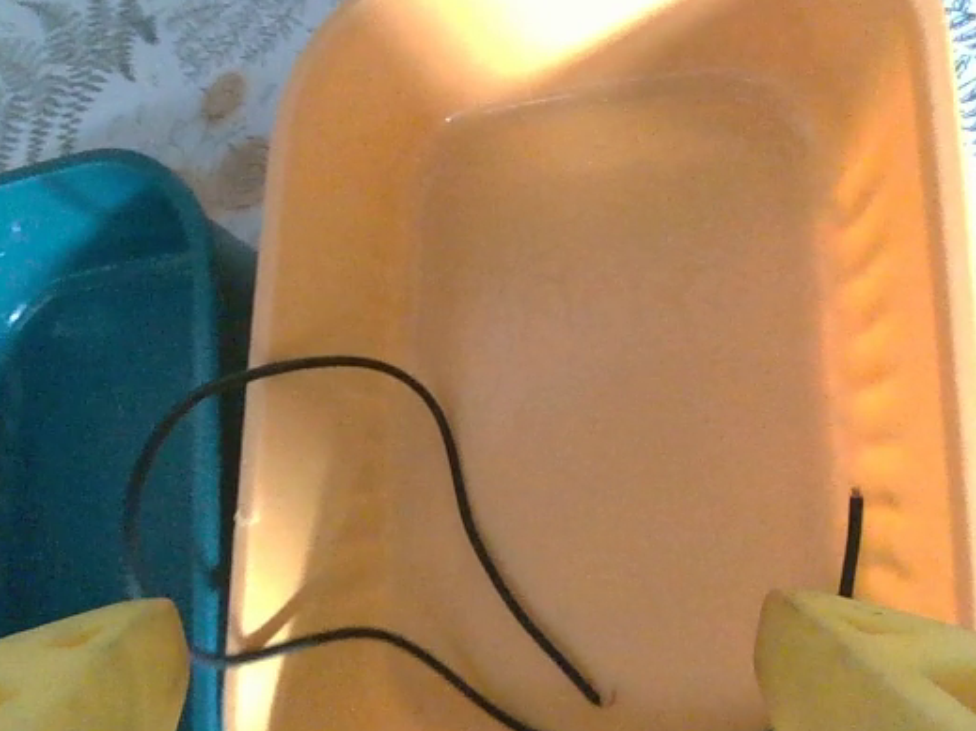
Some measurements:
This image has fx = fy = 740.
1. Distance of the orange tub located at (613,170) from the gripper fingertips? Answer in a sentence.
The orange tub is 175mm away.
